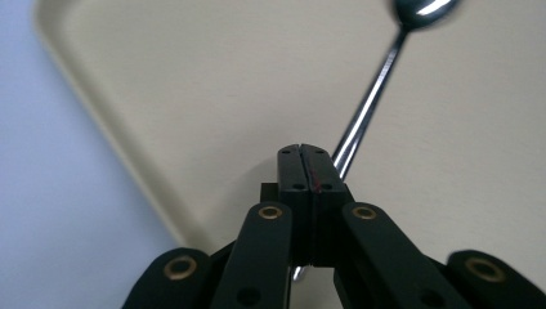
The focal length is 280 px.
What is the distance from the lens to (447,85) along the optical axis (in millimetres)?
134

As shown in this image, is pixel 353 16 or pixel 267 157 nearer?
pixel 267 157

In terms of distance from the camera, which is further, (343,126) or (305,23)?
(305,23)

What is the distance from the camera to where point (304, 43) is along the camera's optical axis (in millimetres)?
141

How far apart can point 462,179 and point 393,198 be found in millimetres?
32

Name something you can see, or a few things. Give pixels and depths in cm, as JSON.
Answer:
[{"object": "spoon", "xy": [366, 108], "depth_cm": 12.8}, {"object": "tray", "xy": [195, 97], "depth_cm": 12.8}]

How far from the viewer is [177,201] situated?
0.11m

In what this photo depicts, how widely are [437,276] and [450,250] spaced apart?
0.07m

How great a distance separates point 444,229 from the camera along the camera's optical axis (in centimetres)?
10.9

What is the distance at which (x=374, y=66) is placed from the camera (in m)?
0.14

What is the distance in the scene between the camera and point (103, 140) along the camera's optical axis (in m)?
0.12

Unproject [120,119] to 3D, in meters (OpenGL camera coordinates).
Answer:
(-0.066, 0.015, -0.121)

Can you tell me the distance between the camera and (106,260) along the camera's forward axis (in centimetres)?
10.4

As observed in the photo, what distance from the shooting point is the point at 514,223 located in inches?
4.37

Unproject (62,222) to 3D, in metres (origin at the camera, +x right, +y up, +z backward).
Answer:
(-0.083, -0.027, -0.110)

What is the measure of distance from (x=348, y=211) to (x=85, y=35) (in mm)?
152

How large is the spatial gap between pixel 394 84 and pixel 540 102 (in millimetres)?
69

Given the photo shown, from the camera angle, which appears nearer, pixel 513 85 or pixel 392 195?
pixel 392 195
